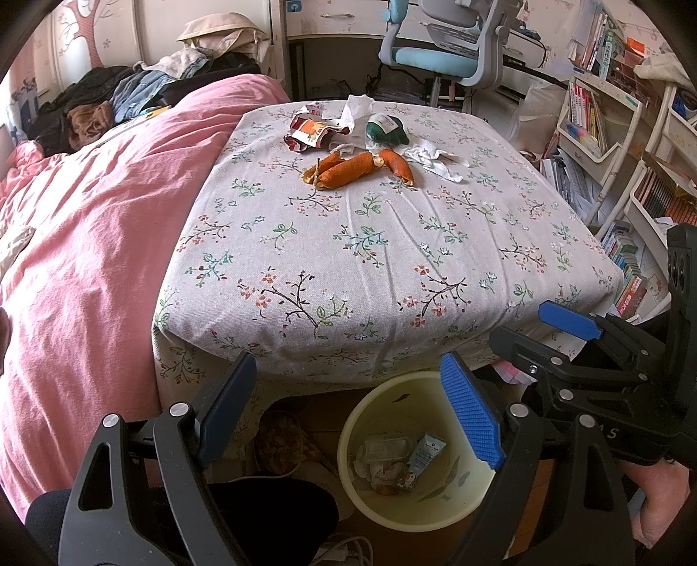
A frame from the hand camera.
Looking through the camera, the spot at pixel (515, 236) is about 0.236m away.
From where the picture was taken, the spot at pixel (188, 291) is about 0.185m away.
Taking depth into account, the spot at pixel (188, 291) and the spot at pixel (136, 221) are 0.125m apart.
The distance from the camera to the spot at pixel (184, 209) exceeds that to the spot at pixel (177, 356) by 0.060m.
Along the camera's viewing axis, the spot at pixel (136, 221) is 0.215m out.
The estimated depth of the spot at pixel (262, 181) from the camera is 0.283m.
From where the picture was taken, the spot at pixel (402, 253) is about 0.217m away.
